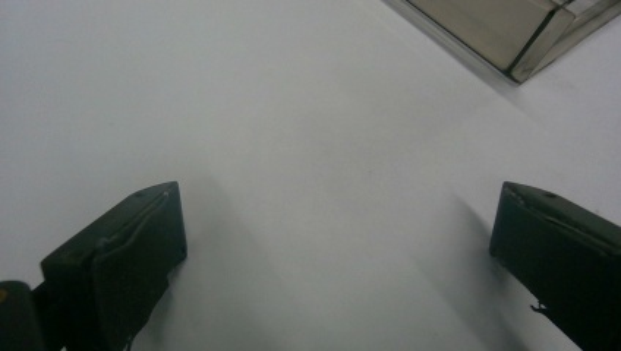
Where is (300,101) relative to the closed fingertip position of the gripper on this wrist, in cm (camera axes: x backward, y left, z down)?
(-1.5, 1.2, -3.6)

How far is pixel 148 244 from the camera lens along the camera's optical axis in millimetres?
69

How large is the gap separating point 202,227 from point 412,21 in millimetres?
129

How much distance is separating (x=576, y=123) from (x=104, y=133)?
0.600 ft

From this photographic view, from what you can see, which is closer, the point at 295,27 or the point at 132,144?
the point at 132,144

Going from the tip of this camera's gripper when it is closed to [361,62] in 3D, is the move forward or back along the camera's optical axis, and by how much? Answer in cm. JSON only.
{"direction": "forward", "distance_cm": 2.4}

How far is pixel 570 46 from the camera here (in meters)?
0.14

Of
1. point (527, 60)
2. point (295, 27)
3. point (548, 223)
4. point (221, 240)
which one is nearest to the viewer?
point (548, 223)

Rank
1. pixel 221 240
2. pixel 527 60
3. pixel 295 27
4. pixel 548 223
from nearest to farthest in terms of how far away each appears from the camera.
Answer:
pixel 548 223 → pixel 221 240 → pixel 527 60 → pixel 295 27

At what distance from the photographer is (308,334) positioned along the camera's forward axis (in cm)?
9.4

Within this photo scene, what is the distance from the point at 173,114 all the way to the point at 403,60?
0.10m

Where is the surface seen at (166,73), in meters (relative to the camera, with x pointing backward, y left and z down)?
(-0.133, 0.060, -0.042)

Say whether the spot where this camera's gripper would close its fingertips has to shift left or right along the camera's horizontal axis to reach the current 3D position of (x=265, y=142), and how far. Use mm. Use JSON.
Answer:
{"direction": "left", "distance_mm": 25}

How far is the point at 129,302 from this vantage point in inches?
2.47

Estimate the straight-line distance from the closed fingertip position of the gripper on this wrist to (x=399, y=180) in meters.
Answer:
0.02

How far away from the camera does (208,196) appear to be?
110 mm

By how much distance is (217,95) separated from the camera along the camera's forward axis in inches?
5.04

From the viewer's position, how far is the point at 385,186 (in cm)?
11.2

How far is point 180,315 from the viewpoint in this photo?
0.313 ft

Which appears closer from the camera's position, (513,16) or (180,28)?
(513,16)

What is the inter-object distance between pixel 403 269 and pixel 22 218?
0.13 m

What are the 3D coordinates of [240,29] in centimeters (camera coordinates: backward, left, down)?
(-14.4, 3.1, -6.6)

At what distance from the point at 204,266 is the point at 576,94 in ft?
0.52

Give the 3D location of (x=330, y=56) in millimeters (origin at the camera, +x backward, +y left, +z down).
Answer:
(-137, -9, -51)

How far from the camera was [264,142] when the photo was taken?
11.9 centimetres

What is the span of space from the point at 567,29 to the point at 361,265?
0.11 m

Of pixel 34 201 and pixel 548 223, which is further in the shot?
pixel 34 201
